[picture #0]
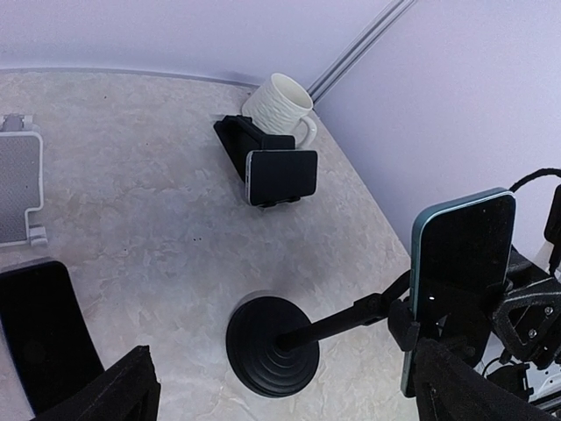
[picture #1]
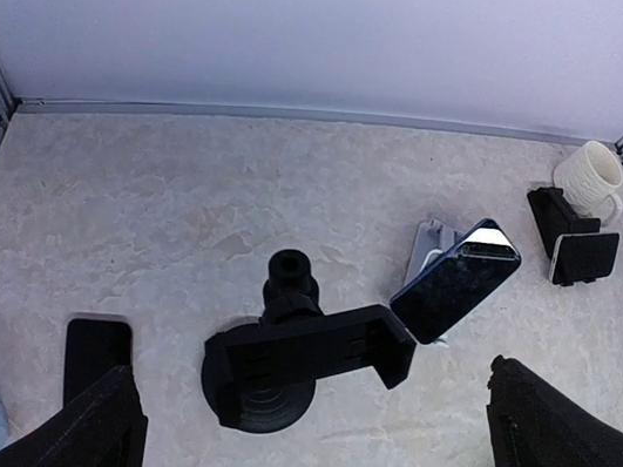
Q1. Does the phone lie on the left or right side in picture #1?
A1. right

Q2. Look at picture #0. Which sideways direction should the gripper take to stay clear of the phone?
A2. left

